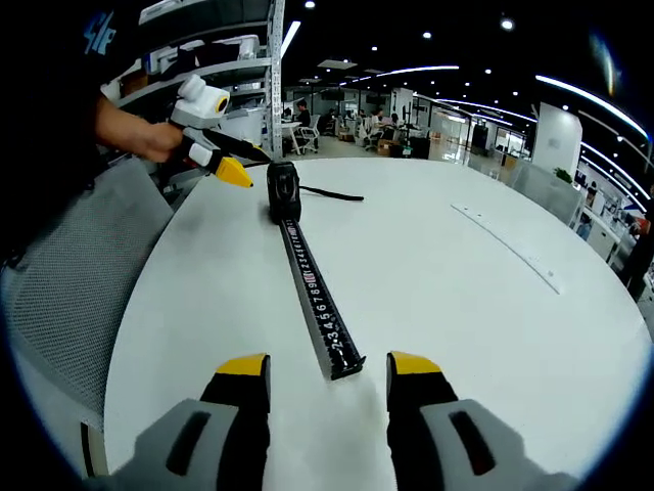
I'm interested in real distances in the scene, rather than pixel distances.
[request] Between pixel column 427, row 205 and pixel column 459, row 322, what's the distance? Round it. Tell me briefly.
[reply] approx 37 cm
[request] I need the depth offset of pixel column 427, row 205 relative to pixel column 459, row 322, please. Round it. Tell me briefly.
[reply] by 29 cm
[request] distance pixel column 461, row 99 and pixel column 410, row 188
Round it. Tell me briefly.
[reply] 705 cm or so.
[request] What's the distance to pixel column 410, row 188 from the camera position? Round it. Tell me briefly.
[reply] Approximately 61 cm.
